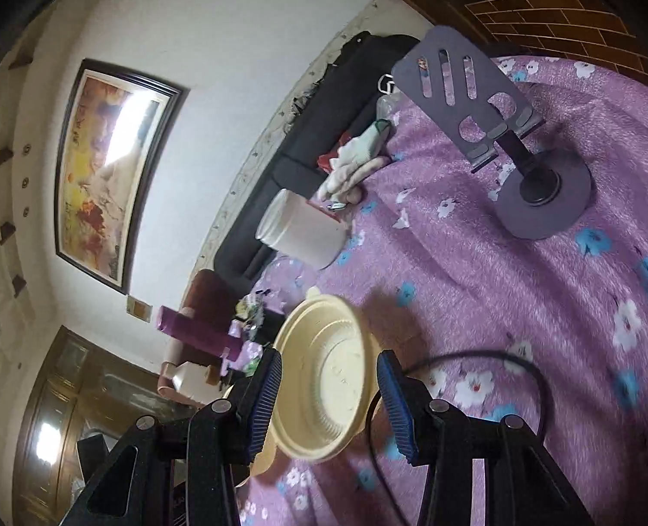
Q: Based on this photo, what's the distance between the surface at (139, 99) and the phone stand at (492, 132)? Report lengths in metres. No need to be exact.
A: 1.88
Q: So how much further back is the surface at (212, 150) than the surface at (472, 212), then? Report lengths in metres. No need to be exact.
A: 1.27
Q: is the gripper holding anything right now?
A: No, the jaws are open with nothing gripped between them, though a black cable runs close by the right one.
Q: If I'm looking through this camera, how far away is the phone stand at (492, 132)? Report lengths in metres. No need to be exact.
A: 0.11
Q: How much farther than the surface at (399, 237) is the surface at (157, 137) from the camera? Report lengths in metres. No need to be exact.
A: 1.05
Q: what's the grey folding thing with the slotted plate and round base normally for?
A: It's normally used to prop up a phone or tablet at a viewing angle.
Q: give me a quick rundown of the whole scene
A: A black two-jaw gripper is open over a surface covered with a fuzzy purple floral cloth. On the cloth are a grey folding stand, a cream plastic basket, a white tub, a black cable and a clutter of bottles and cloths. Behind it are a black padded seat or bag, a framed picture on a pale wall and a wooden door with glass panels, all appearing tilted.
